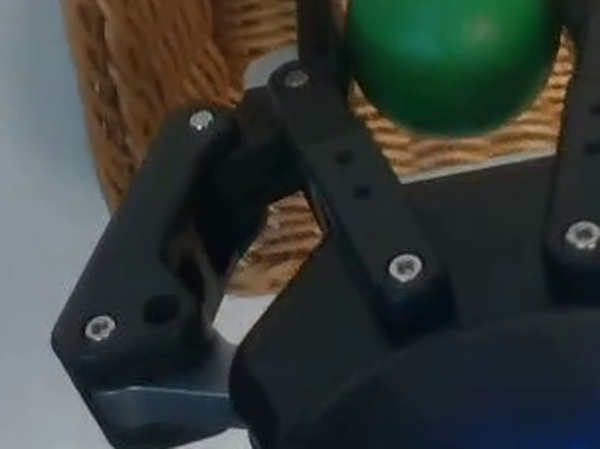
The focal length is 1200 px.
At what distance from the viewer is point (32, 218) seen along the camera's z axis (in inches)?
16.46

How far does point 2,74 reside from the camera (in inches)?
14.78

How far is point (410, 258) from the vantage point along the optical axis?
0.449ft

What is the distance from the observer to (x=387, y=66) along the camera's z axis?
0.653 feet

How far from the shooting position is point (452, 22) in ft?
0.636

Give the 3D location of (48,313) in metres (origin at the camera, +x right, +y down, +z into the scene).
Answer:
(-0.093, 0.033, 0.451)

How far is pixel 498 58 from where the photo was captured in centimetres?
19.6

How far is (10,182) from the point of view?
407 millimetres

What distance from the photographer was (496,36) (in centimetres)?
19.5

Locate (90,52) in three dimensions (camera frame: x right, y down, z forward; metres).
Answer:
(-0.051, -0.042, 0.293)

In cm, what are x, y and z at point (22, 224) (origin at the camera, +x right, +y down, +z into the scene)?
(-9.6, 0.0, 41.9)

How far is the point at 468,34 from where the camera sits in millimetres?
194
